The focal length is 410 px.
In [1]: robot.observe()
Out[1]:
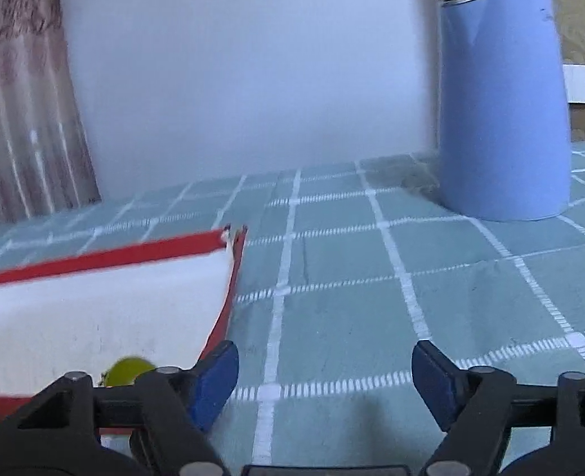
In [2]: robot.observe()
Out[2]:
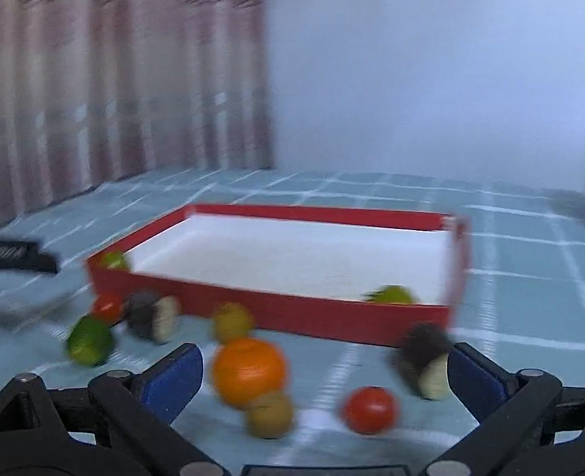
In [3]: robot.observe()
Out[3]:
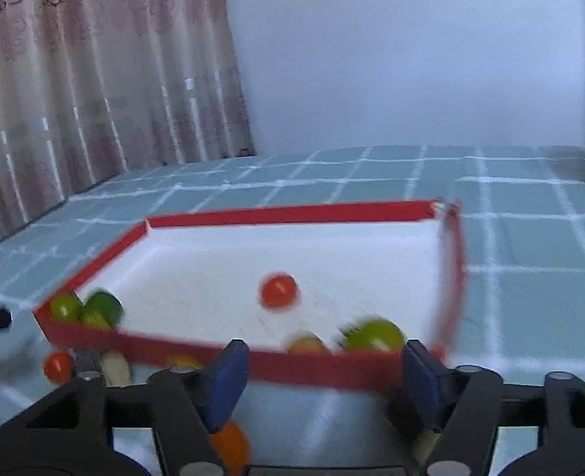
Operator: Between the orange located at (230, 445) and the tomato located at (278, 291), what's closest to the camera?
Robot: orange
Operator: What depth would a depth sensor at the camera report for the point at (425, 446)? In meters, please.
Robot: 0.153
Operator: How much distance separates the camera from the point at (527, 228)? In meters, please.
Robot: 0.344
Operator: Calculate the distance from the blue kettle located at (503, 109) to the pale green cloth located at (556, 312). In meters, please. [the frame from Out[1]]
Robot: 0.197
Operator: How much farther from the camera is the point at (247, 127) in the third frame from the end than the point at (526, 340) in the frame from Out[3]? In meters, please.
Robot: 0.915
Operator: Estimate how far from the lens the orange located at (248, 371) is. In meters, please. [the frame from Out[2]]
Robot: 0.216
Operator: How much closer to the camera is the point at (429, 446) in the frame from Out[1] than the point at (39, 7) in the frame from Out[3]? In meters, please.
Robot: 0.695
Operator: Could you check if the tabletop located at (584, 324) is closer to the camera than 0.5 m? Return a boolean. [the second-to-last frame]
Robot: True
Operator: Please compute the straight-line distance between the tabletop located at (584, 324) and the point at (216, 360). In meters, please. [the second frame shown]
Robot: 0.266
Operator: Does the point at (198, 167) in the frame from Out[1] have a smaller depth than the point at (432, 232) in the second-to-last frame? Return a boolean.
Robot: False
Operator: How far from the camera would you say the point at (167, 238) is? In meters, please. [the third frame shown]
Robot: 0.445
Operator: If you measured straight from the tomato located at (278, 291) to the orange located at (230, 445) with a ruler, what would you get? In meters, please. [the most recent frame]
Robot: 0.141
